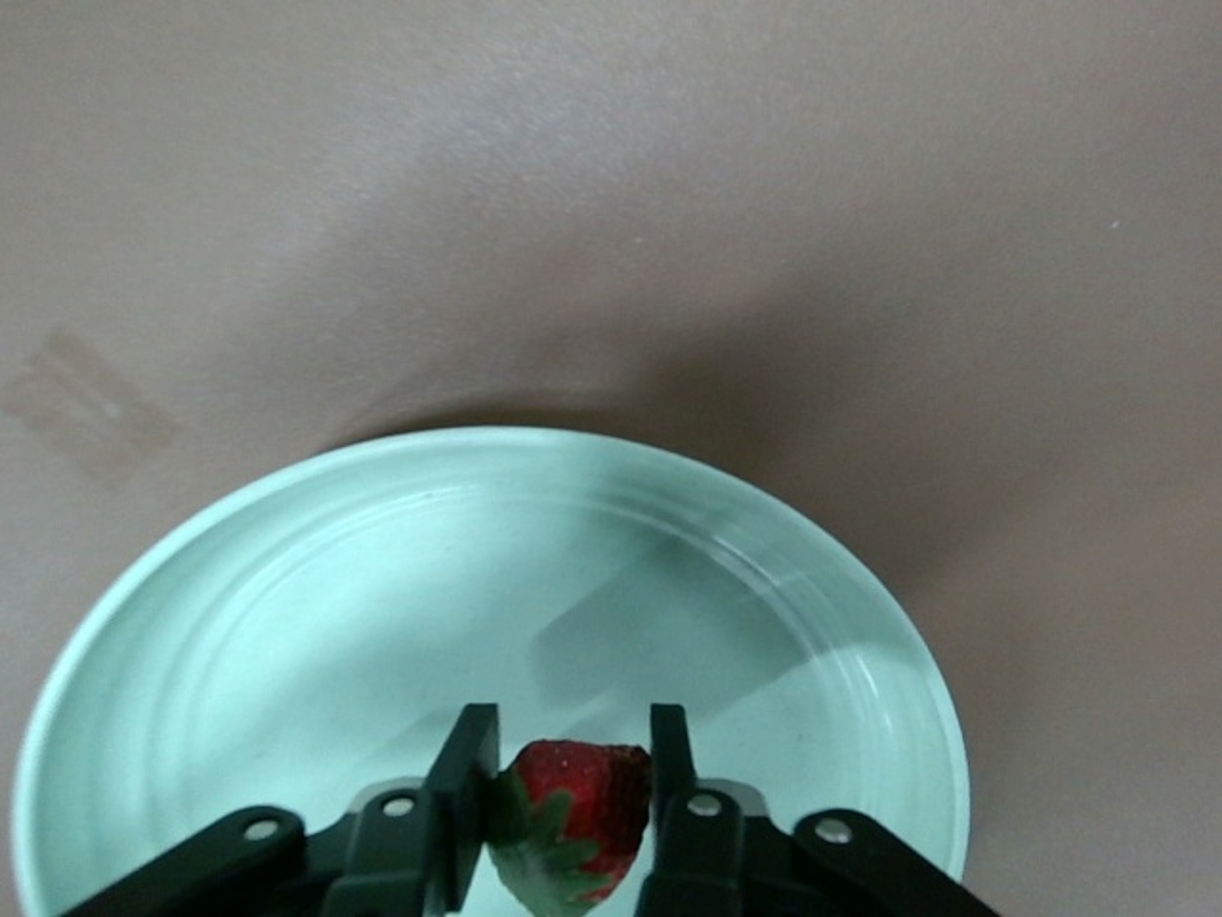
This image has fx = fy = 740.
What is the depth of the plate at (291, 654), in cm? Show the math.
Actual size ≈ 16.9 cm
Opposite edges: (50, 680), (922, 643)
Size in pixels = √((922 − 50)² + (680 − 643)²) = 873 px
Depth = focal length × actual size / size in pixels = 740 × 16.9 / 873 = 14.3 cm
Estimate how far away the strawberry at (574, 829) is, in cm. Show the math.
Actual size ≈ 2.8 cm
Opposite edges: (489, 829), (642, 829)
Size in pixels = 642 − 489 = 153 px
Depth = focal length × actual size / size in pixels = 740 × 2.8 / 153 = 13.5 cm
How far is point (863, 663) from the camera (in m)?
0.160
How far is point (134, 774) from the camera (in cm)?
15.5
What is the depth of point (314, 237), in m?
0.143
